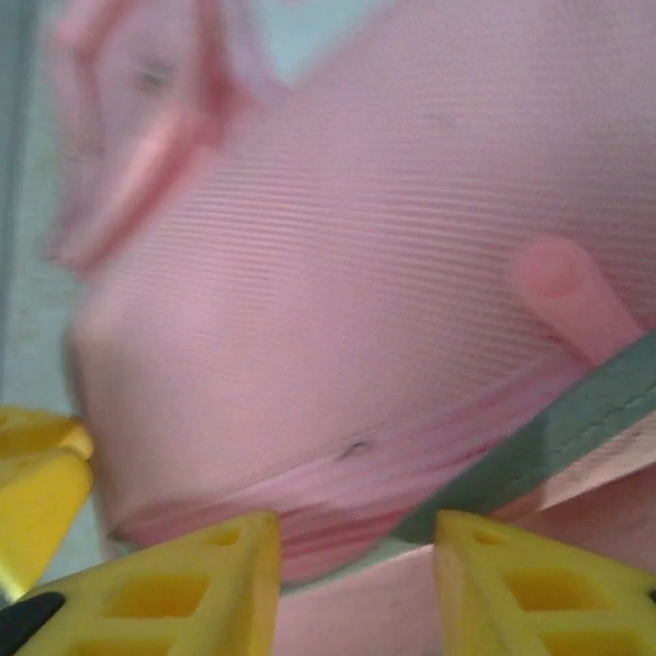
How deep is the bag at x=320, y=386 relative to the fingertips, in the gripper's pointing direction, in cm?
5.4 cm or so.

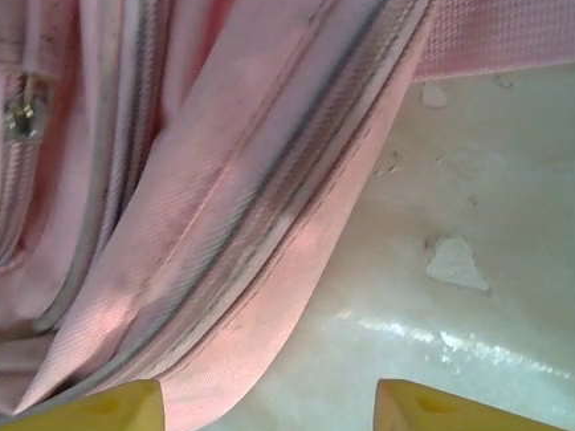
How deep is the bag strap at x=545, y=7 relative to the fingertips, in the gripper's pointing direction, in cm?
5.3 cm or so.

